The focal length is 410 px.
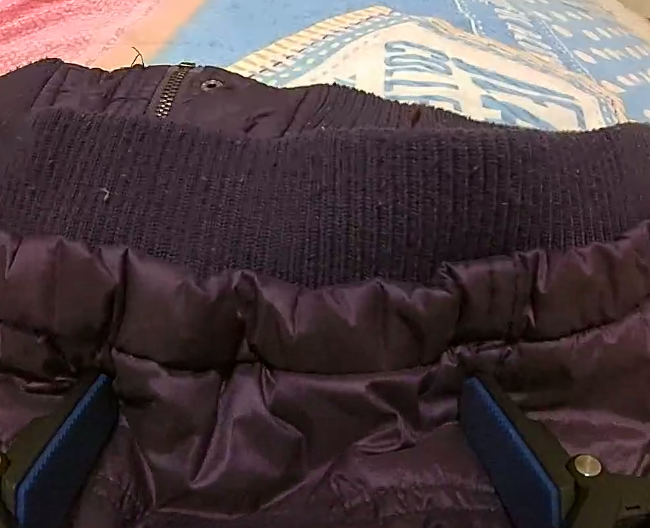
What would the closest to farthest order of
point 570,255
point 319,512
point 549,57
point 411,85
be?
1. point 319,512
2. point 570,255
3. point 411,85
4. point 549,57

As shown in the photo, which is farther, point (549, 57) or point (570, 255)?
point (549, 57)

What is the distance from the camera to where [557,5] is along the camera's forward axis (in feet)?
1.556

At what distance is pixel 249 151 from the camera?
0.108m

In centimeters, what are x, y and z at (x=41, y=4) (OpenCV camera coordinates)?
(-29.4, -27.8, 28.9)

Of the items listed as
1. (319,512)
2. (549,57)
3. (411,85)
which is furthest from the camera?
(549,57)

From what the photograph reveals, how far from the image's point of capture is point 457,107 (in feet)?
0.713

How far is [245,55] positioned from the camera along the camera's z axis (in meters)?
0.243

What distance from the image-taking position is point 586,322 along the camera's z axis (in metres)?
0.102

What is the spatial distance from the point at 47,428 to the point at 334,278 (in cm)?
7.9

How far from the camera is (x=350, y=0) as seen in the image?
315 mm

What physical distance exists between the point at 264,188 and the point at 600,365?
0.363 feet

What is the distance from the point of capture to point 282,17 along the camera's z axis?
0.929 feet

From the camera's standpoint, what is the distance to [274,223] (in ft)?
0.344

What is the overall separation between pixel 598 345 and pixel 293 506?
95 mm

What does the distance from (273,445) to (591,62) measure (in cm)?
46.1

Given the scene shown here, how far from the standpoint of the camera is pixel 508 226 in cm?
10.4

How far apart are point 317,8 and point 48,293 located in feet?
1.023

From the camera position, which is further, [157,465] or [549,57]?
[549,57]

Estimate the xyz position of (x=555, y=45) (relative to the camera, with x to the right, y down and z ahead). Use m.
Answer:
(0.248, -0.225, 0.335)

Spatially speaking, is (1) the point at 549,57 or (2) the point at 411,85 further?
(1) the point at 549,57

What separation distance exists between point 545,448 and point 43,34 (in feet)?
1.378

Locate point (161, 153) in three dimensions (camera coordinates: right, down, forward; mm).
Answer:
(-47, -32, 108)
